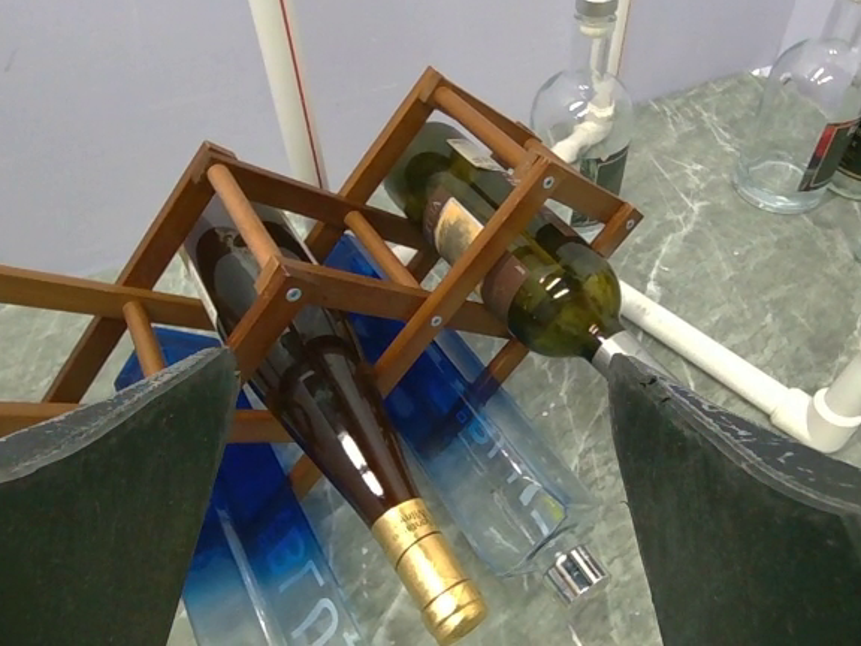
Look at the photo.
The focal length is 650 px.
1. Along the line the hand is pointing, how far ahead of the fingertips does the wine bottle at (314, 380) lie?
0.106 m forward.
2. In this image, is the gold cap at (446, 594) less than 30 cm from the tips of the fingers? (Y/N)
Y.
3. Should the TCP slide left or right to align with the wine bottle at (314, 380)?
Hmm, left.
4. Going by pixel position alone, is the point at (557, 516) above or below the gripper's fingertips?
In the 2D image, the point at (557, 516) is below the gripper's fingertips.
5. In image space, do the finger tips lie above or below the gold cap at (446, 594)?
The finger tips appear above the gold cap at (446, 594) in the image.
